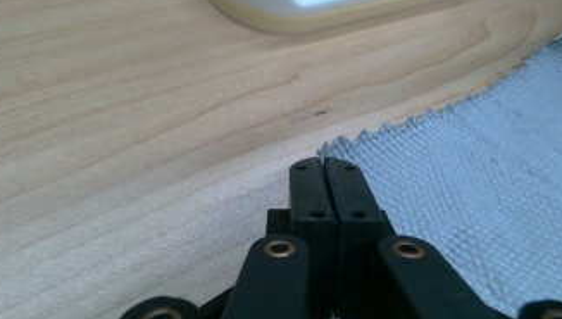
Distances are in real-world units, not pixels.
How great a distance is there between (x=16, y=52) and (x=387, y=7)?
0.17 m

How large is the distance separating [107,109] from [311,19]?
9.6cm

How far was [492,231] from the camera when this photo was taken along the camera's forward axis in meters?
0.13

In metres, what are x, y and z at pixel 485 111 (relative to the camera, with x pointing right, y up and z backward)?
(0.093, 0.022, -0.170)

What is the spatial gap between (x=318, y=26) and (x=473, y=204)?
104mm

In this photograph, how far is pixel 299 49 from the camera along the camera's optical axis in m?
0.17

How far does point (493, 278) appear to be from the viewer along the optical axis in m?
0.10

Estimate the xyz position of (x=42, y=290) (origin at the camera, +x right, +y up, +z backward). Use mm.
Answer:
(-61, -33, -94)

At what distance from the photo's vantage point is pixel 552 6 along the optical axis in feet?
0.82

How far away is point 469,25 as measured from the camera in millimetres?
212

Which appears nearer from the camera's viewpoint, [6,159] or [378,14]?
[6,159]

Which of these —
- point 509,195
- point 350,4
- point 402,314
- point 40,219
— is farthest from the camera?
point 350,4

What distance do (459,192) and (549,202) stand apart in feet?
0.14

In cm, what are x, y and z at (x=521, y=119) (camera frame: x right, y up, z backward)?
(11.2, 1.8, -17.2)

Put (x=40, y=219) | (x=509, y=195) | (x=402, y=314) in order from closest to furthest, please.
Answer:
1. (x=402, y=314)
2. (x=40, y=219)
3. (x=509, y=195)

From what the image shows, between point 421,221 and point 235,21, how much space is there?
4.64 inches

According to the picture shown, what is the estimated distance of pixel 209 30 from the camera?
6.46 inches

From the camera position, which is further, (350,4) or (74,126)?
(350,4)

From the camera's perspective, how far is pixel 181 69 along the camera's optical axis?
0.484ft

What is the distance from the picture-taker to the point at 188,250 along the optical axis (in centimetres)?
10.7

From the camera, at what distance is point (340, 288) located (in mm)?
80

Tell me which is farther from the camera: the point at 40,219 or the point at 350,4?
the point at 350,4

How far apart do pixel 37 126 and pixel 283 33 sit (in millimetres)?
106
